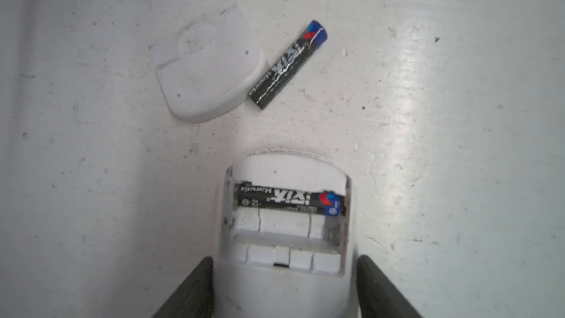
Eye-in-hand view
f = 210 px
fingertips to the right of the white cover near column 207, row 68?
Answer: Yes
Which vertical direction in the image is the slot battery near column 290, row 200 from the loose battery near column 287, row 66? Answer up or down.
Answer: Down
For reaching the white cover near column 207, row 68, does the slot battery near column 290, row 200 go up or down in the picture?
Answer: Up
